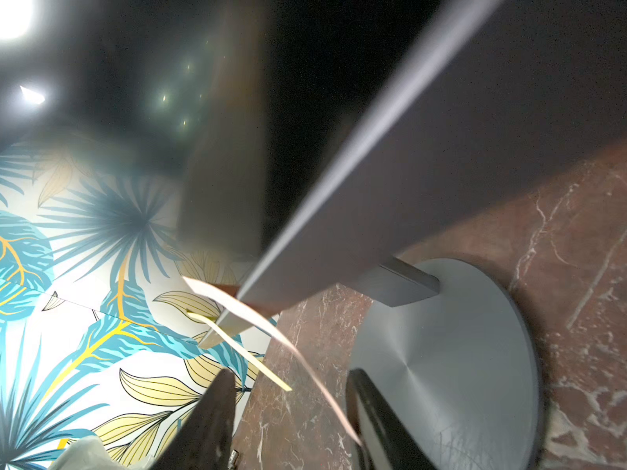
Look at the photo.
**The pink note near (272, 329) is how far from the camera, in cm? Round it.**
approximately 11 cm

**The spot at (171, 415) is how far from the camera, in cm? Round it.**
approximately 68 cm

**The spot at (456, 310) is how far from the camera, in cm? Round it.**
approximately 22 cm

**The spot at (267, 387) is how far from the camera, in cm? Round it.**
approximately 60 cm

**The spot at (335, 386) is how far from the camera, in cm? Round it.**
approximately 36 cm

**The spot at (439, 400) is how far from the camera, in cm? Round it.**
approximately 20 cm

